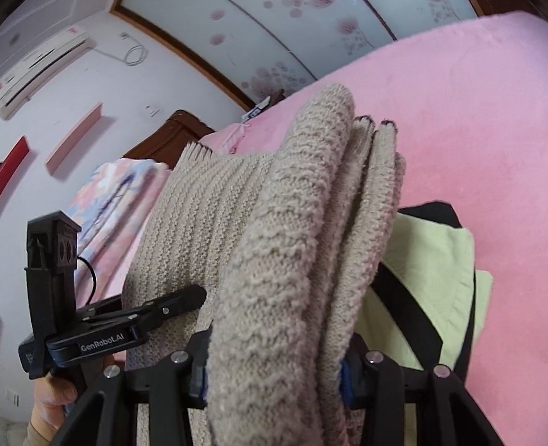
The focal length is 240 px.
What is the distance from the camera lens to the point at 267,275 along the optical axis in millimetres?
71

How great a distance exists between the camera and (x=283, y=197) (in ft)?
0.27

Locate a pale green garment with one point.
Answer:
[430,292]

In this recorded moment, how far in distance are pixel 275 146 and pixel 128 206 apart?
527 mm

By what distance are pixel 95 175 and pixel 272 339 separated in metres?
0.95

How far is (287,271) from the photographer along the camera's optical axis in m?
0.07

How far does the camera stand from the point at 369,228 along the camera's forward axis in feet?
0.31

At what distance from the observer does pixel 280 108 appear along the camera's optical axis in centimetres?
110.5

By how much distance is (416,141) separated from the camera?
334 millimetres

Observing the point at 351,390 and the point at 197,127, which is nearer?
the point at 351,390

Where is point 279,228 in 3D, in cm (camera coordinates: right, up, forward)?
(0.2, -0.2, 7.7)

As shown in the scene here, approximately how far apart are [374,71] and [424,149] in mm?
510

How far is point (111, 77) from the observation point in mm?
1243

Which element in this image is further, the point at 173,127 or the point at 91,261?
the point at 173,127

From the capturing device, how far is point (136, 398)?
0.185ft

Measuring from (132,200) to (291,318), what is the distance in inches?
30.26

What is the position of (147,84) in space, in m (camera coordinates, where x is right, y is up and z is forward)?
(-0.972, 1.113, 1.454)

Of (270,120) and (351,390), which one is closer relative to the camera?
(351,390)
